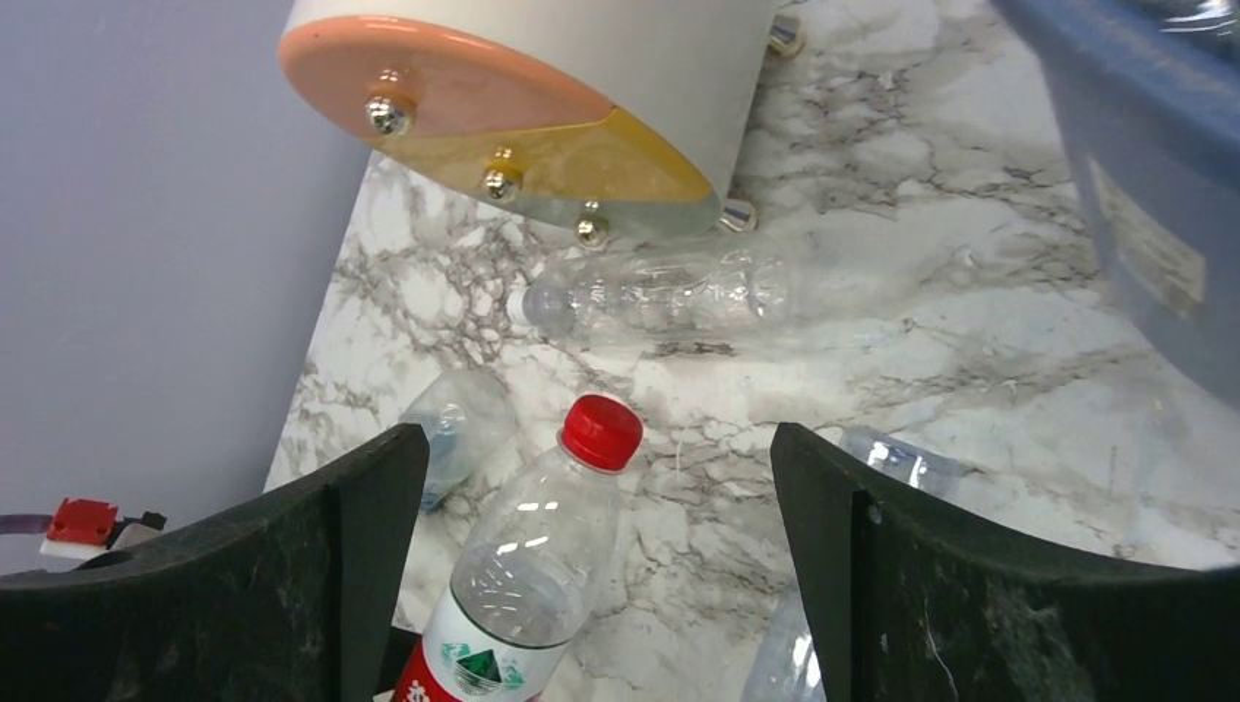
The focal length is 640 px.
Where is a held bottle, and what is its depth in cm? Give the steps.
Pixel: (543, 562)
Opposite edges: (471, 533), (596, 592)
Size in the image = √((596 − 471)² + (592 − 533)²) = 138 px
Real size ≈ 6.2 cm
Depth = focal length × real size ÷ size in the image = 640 × 6.2 ÷ 138 = 28.8 cm
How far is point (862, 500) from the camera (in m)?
0.095
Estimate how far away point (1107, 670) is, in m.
0.052
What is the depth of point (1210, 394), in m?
0.260
